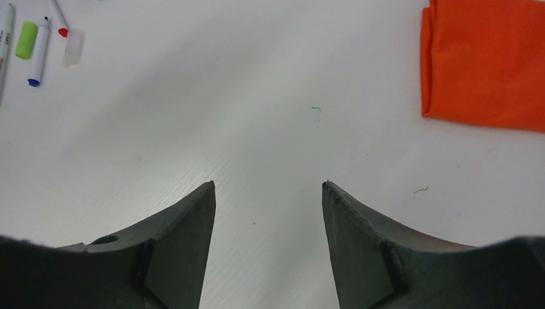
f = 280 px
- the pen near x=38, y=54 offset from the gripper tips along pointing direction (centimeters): 19.7
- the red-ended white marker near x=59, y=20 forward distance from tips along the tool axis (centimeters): 23.9
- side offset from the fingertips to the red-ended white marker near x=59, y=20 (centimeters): left: 24.2
